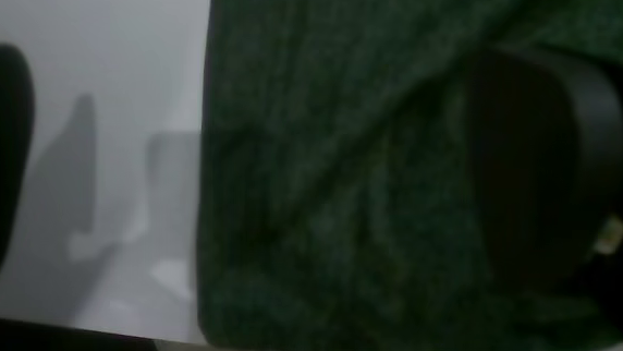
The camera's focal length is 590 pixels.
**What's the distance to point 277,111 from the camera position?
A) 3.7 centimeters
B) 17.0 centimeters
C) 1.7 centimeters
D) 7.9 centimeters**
B

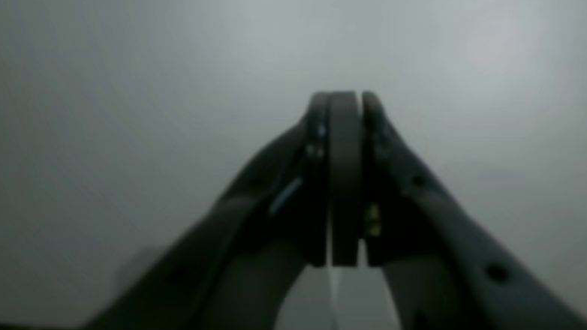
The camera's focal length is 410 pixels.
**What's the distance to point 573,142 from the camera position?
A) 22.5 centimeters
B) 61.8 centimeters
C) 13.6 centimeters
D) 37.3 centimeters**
C

